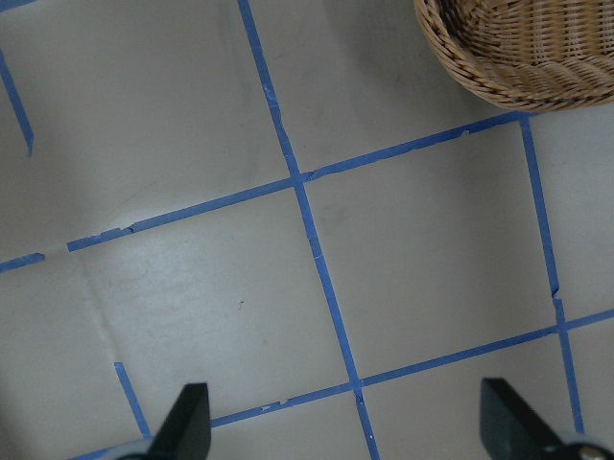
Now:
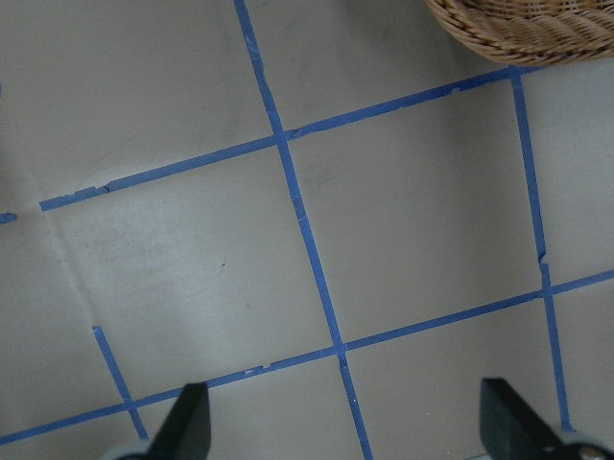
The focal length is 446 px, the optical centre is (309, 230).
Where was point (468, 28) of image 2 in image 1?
[476, 77]
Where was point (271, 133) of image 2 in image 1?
[287, 176]
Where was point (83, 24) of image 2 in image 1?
[112, 76]
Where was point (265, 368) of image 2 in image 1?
[282, 404]
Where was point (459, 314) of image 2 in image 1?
[474, 350]
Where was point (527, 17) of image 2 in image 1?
[533, 64]
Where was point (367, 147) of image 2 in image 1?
[381, 187]
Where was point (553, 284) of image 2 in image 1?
[567, 319]
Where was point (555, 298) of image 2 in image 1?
[570, 334]
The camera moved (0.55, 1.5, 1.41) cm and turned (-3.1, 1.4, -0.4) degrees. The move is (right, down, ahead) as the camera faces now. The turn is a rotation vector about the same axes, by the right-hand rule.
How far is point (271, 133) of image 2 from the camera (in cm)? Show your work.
Same point in image 1: (287, 176)
Lens distortion: small
Corrected for the turn = (287, 176) rotated by (3.1, -1.4, 0.4) degrees = (276, 151)
Disparity in y = 151 - 133 = 18 px
Pixels from centre = 151 - 230 = -79 px
Depth = (focal length × move down - pixels from centre × move ahead) / disparity = (446 × 1.5 - (-79) × 1.41) / 18 = (669 - (-111.39)) / 18 = 780.39 / 18 = 43.4 cm
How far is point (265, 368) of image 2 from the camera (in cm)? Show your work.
Same point in image 1: (282, 404)
Lens distortion: small
Corrected for the turn = (282, 404) rotated by (3.1, -1.4, 0.4) degrees = (271, 377)
Disparity in y = 377 - 368 = 9 px, too small to triangulate
Estimated depth ≈ 49.9 cm
